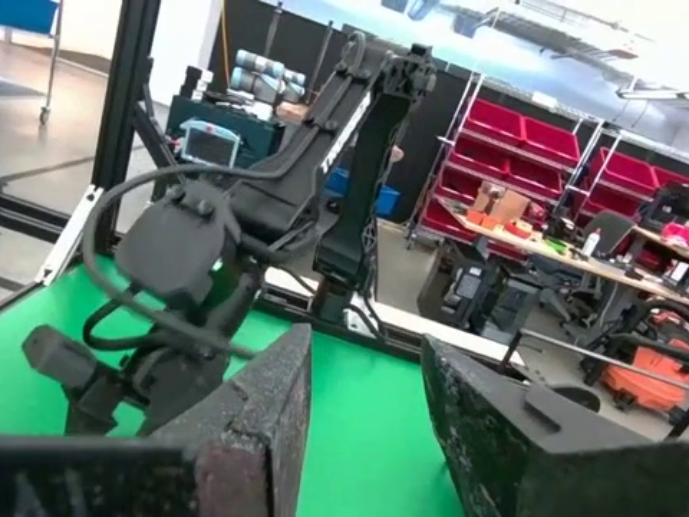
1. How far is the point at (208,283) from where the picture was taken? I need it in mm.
296 millimeters.
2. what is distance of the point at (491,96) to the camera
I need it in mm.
3878 millimeters.
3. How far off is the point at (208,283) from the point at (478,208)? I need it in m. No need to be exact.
2.96 meters.
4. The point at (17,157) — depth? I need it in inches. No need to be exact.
112 inches.
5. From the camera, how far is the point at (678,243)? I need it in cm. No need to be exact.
342 centimeters.
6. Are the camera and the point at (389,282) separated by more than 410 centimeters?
No.
